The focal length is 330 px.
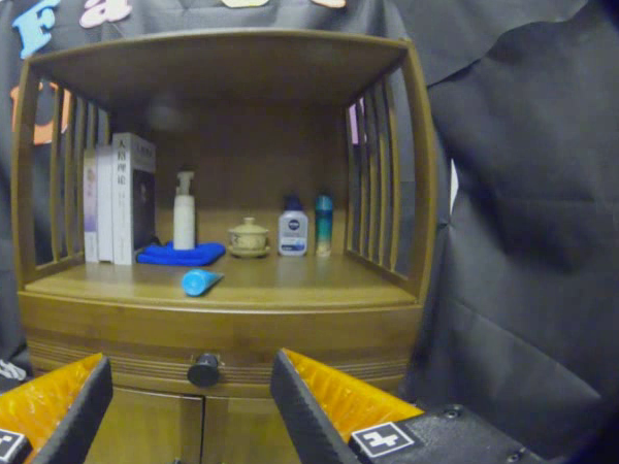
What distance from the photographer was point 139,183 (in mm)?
549

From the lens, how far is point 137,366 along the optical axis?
1.136ft

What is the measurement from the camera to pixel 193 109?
653 mm

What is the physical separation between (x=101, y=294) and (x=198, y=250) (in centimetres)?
27.9

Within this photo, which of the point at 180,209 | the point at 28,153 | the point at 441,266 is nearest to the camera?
the point at 28,153

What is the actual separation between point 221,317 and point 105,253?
1.022ft

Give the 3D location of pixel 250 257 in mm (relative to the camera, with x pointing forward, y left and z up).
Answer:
(646, 115, -57)

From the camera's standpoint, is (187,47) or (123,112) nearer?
(187,47)

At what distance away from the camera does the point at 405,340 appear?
414 millimetres

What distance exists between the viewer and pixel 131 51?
1.113ft

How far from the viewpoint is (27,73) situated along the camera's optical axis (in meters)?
0.295

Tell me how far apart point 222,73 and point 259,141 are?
0.767 ft

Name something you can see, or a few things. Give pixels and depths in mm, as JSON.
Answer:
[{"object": "countertop", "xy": [307, 276], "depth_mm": 525}, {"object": "white pump bottle", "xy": [184, 210], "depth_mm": 633}, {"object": "blue cloth", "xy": [181, 255], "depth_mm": 564}, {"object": "small lidded pot", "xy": [248, 238], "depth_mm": 643}, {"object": "brown wooden cabinet", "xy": [221, 336], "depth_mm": 362}]

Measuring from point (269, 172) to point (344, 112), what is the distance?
9.21 inches

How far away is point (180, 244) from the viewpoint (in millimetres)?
627

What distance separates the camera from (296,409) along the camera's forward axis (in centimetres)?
10.8

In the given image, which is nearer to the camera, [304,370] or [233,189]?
[304,370]

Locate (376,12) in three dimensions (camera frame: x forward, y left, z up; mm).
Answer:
(862, -314, 809)
